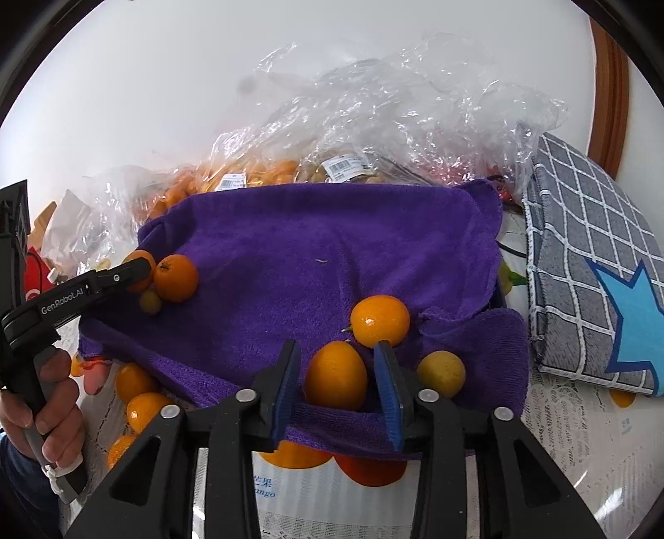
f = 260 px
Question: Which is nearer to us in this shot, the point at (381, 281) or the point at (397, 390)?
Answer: The point at (397, 390).

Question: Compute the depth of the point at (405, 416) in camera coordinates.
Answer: 6.4 cm.

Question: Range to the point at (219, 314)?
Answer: 18.0 cm.

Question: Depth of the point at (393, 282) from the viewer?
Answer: 17.8 cm.

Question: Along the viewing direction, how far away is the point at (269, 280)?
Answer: 19.9 cm.

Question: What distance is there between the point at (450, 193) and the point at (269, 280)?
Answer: 17.7 cm.

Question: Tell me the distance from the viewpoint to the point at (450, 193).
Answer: 20.7 cm.

